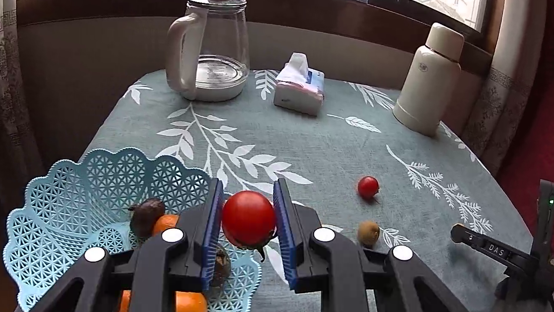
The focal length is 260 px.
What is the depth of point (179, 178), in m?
0.262
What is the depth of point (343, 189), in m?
0.328
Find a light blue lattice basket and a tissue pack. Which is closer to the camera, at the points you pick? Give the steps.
Light blue lattice basket: at (75, 210), depth ≈ 20.8 cm
Tissue pack: at (299, 84), depth ≈ 47.5 cm
Comparison: 20.8 < 47.5
Closer to the camera: light blue lattice basket
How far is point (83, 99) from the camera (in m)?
0.748
